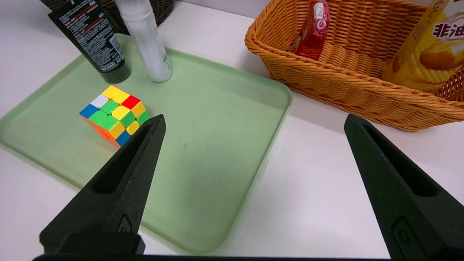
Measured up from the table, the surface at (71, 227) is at 8.2 in.
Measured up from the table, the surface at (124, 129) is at 1.8 in.
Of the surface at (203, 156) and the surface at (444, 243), the surface at (444, 243) is higher.
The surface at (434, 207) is 8.0 in above the table.
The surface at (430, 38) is 5.0 in above the table.
